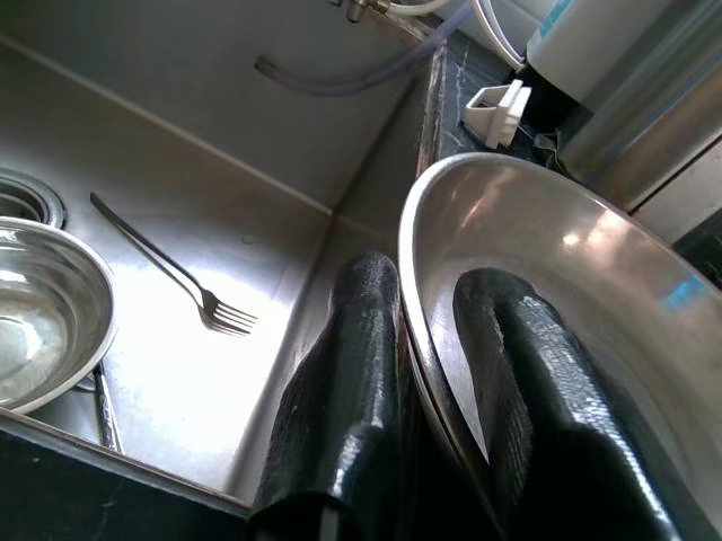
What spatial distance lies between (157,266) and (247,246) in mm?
92

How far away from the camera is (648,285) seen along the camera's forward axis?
200mm

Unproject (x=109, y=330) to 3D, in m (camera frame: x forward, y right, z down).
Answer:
(0.307, -0.170, 0.046)

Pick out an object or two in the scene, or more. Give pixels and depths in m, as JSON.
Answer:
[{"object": "fork", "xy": [179, 277], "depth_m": 0.411}, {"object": "small steel bowl", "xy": [45, 310], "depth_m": 0.335}]

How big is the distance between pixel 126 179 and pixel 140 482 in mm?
440

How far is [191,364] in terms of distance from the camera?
36.5 centimetres

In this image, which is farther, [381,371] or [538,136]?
[538,136]

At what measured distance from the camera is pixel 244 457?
1.103ft

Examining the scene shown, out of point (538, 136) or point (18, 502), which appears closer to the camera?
point (18, 502)

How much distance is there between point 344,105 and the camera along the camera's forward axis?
0.469m

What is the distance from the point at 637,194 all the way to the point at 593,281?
11.3 cm

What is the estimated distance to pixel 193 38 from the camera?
457mm

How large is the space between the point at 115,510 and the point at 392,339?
0.057 m

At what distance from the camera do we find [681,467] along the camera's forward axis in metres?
0.169

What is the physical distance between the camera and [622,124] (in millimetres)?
273

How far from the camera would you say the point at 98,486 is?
8.0 cm

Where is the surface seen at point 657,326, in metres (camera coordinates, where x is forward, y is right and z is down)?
(0.197, 0.130, 0.028)

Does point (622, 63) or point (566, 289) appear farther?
point (622, 63)
